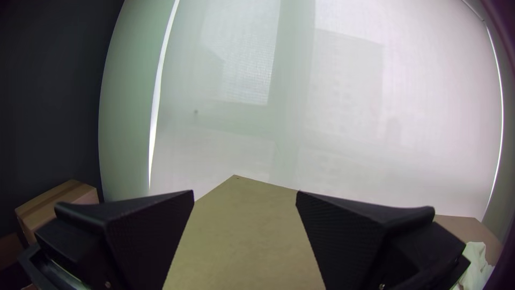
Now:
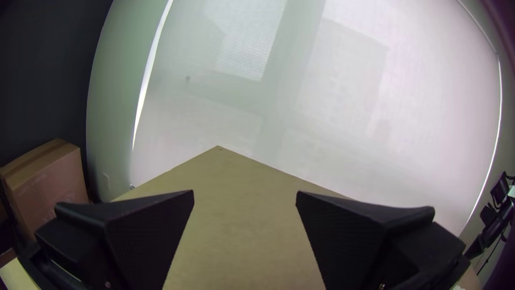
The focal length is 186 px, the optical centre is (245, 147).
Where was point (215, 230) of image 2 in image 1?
[241, 257]
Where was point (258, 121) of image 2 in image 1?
[271, 144]
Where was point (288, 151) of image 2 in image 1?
[304, 169]
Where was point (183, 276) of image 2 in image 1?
out of view
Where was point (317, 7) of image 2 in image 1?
[308, 21]
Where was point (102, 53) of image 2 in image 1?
[108, 94]
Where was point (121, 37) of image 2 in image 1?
[124, 77]
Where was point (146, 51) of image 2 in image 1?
[151, 88]
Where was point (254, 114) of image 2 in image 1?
[265, 138]
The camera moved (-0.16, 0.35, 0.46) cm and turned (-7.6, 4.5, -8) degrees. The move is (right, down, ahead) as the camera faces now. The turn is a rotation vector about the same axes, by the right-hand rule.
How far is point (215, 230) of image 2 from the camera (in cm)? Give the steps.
In image 1: (241, 257)
Lens distortion: too large to triangulate
Depth by eye ≈ 26.2 cm
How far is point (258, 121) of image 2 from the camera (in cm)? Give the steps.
In image 1: (271, 144)
Lens distortion: small
Corrected for the turn = (271, 144) rotated by (7.6, -4.5, 8) degrees = (258, 122)
Parallax in y = 122 − 121 = 1 px, too small to triangulate
Depth by eye ≈ 57.9 cm
